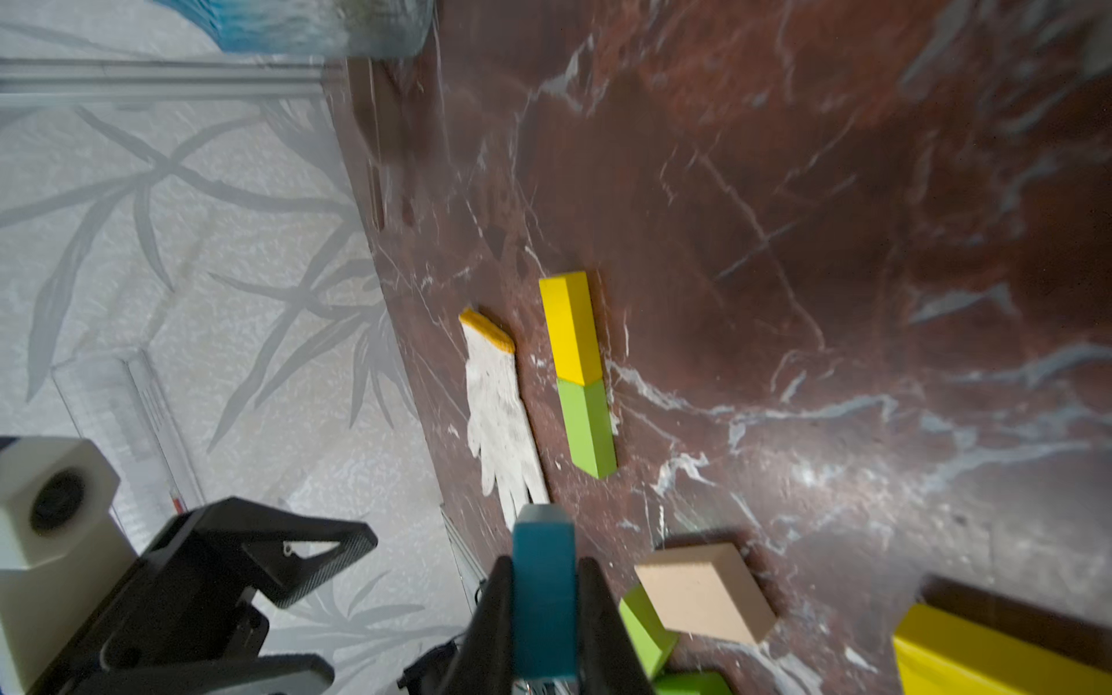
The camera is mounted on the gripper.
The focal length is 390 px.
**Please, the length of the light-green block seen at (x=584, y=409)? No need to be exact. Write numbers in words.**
Forty-eight millimetres

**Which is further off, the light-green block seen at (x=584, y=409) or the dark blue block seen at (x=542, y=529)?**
The light-green block

